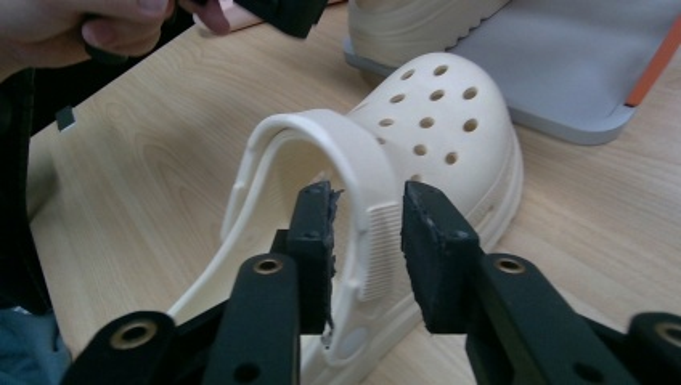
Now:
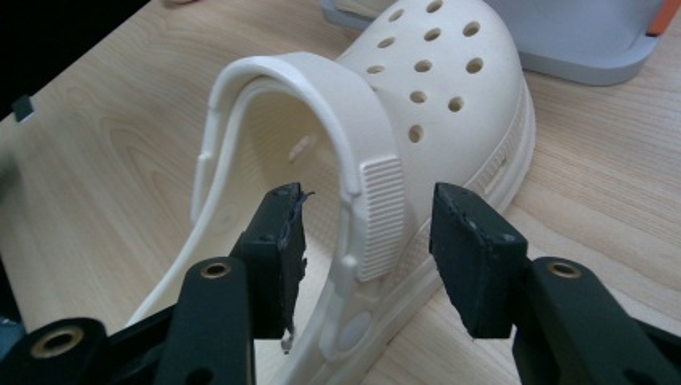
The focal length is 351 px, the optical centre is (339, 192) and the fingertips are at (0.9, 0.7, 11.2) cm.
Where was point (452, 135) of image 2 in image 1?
[446, 184]
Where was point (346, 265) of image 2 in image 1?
[350, 286]
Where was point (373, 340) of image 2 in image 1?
[368, 353]
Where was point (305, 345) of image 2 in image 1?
[311, 352]
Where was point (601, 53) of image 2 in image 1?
[585, 117]
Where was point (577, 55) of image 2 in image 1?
[564, 117]
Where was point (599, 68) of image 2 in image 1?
[583, 130]
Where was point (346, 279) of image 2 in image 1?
[348, 298]
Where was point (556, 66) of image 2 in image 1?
[545, 125]
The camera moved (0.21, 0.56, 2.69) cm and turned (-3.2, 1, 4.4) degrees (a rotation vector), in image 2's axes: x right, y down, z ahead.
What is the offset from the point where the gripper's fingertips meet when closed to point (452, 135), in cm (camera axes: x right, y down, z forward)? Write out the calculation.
In image 1: (446, 184)
Lens distortion: small
With the camera's turn undone = (446, 184) rotated by (3.2, -1, -4.4) degrees = (438, 157)
Parallax in y = 157 - 135 = 22 px
Pixels from centre = 157 - 192 = -35 px
Depth = (focal length · move down - pixels from centre · move ahead) / parallax = (351 · 0.56 - (-35) · 2.69) / 22 = (196.56 - (-94.15)) / 22 = 290.71 / 22 = 13.2 cm
Right of the camera = (x - centre x) · depth / focal length = (452 - 339) · 13.2 / 351 = 4.2 cm
Down from the camera = (y - centre y) · depth / focal length = (135 - 192) · 13.2 / 351 = -2.1 cm
From the fingertips = (right, down, depth) - fingertips = (4.2, -2.1, 13.2) - (0.9, 0.7, 11.2) = (3.3, -2.8, 2.0) cm
Between the fingers? no
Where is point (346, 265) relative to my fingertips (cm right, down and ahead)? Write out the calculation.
In image 1: (350, 286)
Lens distortion: small
With the camera's turn undone = (350, 286) rotated by (3.2, -1, -4.4) degrees = (350, 264)
Parallax in x = 350 - 346 = 4 px, too small to triangulate
Depth ≈ 11.7 cm
Right of the camera = (x - centre x) · depth / focal length = (346 - 339) · 11.7 / 351 = 0.2 cm
Down from the camera = (y - centre y) · depth / focal length = (265 - 192) · 11.7 / 351 = 2.4 cm
From the fingertips = (right, down, depth) - fingertips = (0.2, 2.4, 11.7) - (0.9, 0.7, 11.2) = (-0.7, 1.7, 0.5) cm
Between the fingers? no
